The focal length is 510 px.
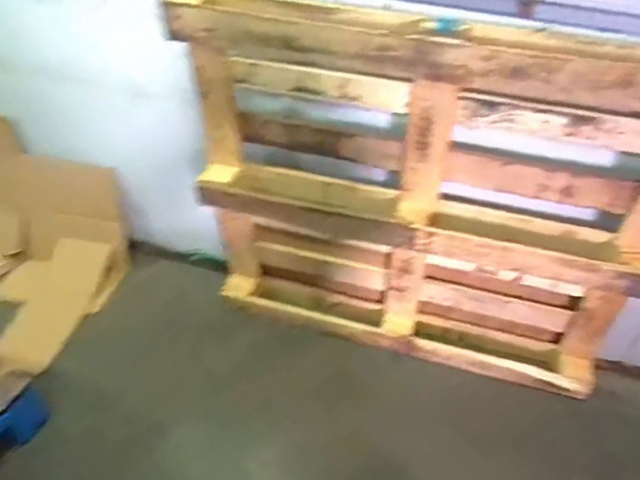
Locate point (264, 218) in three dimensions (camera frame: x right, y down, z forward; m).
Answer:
(-0.161, -0.064, 1.488)

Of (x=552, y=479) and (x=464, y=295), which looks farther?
(x=464, y=295)

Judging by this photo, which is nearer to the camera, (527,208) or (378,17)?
(378,17)

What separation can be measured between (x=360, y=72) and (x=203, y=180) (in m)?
0.543

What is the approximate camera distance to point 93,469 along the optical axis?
1292mm

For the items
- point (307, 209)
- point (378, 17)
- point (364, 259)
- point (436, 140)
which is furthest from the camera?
point (364, 259)

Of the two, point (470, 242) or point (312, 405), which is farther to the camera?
point (312, 405)

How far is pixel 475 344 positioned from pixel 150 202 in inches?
47.37

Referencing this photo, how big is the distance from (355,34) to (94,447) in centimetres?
119.6

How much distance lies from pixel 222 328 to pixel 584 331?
3.682 ft

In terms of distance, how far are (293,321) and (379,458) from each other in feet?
1.608

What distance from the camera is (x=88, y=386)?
1440 mm

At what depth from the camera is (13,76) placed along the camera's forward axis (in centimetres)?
151.6

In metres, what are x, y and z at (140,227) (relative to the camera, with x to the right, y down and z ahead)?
(-0.633, -0.045, 1.831)

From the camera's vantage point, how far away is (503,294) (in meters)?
1.504

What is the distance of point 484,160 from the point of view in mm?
1223

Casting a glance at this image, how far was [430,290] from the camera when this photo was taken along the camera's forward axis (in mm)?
1561

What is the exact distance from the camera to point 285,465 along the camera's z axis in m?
1.429

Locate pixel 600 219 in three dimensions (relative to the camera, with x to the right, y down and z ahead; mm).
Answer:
(731, -53, 1275)

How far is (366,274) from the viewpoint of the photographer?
1576 mm

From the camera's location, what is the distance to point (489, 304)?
1539mm

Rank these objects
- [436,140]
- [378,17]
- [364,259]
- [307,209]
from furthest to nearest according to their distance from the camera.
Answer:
[364,259], [307,209], [436,140], [378,17]

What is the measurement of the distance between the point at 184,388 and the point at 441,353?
78.0 cm
